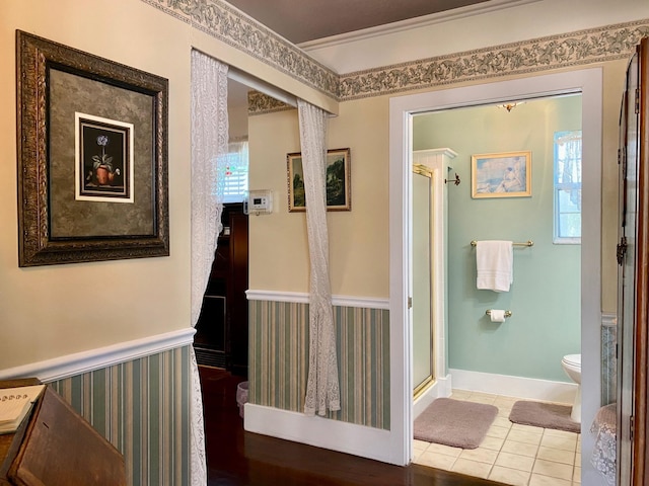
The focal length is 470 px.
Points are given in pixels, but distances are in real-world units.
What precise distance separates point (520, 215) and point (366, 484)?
250cm

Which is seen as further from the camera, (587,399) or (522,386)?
(522,386)

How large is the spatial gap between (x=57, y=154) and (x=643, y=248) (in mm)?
1589

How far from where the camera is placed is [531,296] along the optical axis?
3881 mm

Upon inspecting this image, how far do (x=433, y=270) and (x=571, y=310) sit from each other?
1112mm

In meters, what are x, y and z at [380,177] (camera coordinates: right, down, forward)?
(0.34, -0.40, 2.87)

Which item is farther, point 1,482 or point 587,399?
point 587,399

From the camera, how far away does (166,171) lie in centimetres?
176

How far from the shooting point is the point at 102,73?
1.54 metres

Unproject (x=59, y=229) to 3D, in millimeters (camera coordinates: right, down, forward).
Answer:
(-796, -41, 1413)

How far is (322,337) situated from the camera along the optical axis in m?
2.90

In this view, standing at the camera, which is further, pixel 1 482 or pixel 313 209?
pixel 313 209

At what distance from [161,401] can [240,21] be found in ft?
5.38

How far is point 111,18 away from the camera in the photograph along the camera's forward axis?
1575mm

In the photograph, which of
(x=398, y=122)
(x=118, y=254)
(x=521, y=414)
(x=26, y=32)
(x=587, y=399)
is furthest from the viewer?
(x=521, y=414)

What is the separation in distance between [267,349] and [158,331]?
5.05 ft

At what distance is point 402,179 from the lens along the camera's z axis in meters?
2.79

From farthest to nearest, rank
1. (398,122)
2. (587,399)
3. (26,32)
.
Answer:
(398,122) > (587,399) > (26,32)

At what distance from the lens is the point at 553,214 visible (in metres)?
3.80

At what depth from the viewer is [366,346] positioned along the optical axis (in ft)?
9.55

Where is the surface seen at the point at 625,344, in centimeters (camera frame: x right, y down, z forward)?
(89, 30, 139)

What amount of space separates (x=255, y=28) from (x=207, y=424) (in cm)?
265

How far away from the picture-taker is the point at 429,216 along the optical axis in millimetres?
3900
